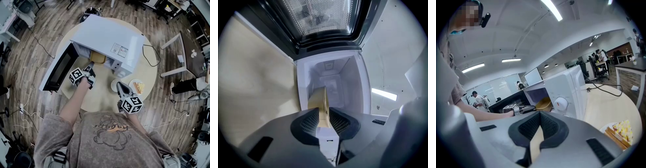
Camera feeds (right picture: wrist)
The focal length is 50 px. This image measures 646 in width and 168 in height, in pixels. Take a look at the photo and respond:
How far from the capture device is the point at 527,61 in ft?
13.498

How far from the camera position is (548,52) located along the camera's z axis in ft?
9.383

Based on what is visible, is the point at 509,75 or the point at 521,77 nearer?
the point at 509,75

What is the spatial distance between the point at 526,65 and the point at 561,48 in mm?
3272

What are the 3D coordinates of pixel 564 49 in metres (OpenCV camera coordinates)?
(1.348, -2.089, 2.338)

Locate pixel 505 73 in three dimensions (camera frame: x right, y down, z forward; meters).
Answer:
(-2.719, -0.902, 3.248)

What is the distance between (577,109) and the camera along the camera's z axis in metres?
0.117

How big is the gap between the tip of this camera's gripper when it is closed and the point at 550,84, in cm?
7.8

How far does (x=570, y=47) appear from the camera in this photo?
7.127ft

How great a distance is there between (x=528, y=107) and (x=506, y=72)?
415.3 centimetres

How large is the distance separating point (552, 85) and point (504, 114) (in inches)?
10.27

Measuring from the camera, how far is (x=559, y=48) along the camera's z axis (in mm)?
2403

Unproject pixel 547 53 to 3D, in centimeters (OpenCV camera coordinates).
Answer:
(41.4, -212.7, 292.6)

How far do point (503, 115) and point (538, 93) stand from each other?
393 millimetres

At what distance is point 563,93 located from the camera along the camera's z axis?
12.5cm

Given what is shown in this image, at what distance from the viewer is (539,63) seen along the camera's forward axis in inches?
140.96

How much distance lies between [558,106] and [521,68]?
4744mm

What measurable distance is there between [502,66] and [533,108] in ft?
14.402

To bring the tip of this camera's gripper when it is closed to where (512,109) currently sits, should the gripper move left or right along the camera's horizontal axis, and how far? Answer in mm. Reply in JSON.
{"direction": "left", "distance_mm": 146}

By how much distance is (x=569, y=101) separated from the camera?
12.0cm

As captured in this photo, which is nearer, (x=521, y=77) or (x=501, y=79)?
(x=501, y=79)

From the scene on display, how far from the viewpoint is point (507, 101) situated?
36.5 centimetres

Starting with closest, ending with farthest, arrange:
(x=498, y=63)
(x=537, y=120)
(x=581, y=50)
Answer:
(x=537, y=120) → (x=581, y=50) → (x=498, y=63)

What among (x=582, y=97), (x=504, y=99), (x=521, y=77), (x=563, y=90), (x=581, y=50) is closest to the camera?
(x=563, y=90)

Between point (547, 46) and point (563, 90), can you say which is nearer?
point (563, 90)

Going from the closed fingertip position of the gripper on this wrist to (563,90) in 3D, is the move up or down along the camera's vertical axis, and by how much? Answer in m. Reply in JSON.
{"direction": "up", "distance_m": 0.041}

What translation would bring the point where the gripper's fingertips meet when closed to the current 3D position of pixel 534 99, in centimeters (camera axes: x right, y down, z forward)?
(-5.9, 9.0, 38.2)
